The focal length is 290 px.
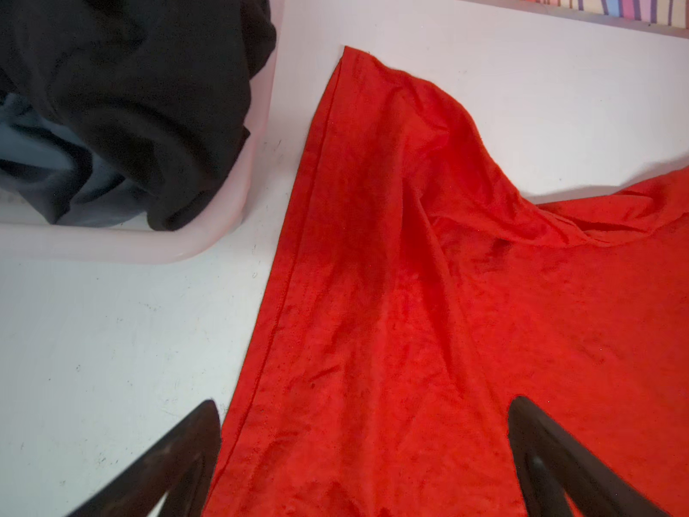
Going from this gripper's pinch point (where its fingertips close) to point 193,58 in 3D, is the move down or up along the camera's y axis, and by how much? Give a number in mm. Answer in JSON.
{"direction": "up", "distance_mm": 111}

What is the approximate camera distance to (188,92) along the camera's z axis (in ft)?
0.330

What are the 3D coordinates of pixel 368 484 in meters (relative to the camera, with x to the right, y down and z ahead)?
(0.017, 0.146, 0.201)

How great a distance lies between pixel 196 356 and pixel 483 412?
216 millimetres

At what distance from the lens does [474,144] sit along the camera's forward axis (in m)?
0.229

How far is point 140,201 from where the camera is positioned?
17.2 cm

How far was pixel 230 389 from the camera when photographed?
0.216 m

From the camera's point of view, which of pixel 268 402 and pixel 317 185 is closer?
pixel 268 402

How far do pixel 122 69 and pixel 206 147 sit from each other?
0.101 feet

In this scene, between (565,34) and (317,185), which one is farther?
(565,34)

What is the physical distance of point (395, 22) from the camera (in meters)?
0.276

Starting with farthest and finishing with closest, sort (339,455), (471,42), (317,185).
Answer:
1. (471,42)
2. (317,185)
3. (339,455)

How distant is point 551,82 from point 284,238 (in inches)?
11.35

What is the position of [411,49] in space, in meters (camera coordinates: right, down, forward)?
(0.064, -0.187, 0.271)

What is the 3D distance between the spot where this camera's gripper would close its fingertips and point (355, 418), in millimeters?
129

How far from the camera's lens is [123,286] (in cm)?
22.9

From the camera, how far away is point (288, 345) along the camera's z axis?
0.219m

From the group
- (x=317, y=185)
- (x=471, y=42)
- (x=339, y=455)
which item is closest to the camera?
(x=339, y=455)

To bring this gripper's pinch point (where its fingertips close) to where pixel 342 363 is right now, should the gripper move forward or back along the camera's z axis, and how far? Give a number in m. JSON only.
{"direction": "forward", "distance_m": 0.122}

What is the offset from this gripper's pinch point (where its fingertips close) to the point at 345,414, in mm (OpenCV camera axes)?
(-3, 56, 116)

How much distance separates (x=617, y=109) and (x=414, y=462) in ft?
1.144

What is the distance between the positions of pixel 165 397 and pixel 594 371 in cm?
32.5

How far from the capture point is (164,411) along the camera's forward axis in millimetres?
214

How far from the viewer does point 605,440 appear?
208mm

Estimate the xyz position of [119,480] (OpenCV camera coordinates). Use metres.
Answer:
(-0.049, 0.045, 0.066)

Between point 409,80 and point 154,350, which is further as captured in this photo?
point 409,80

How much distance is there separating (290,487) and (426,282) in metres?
0.166
